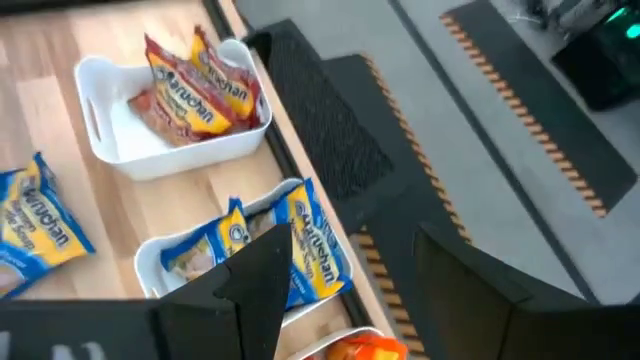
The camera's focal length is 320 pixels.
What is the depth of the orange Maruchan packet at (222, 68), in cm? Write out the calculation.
Actual size ≈ 12.2 cm
Endpoints: (194, 35), (256, 108)
Size in pixels = √((256 − 194)² + (108 − 35)²) = 96 px
Depth = focal length × actual size / size in pixels = 320 × 12.2 / 96 = 40.7 cm
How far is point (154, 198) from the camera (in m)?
0.41
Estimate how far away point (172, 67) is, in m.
0.37
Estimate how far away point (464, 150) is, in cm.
163.9
